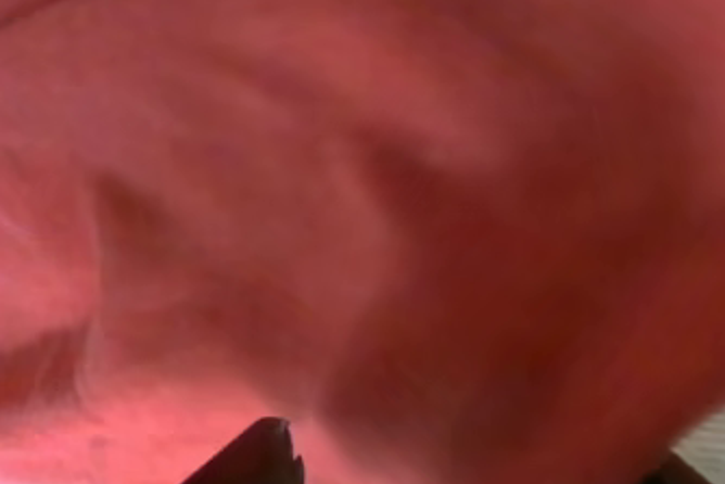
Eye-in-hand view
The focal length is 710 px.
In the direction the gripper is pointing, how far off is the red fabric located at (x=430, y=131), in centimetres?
Approx. 3.8 centimetres.
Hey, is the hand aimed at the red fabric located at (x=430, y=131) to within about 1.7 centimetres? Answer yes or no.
no
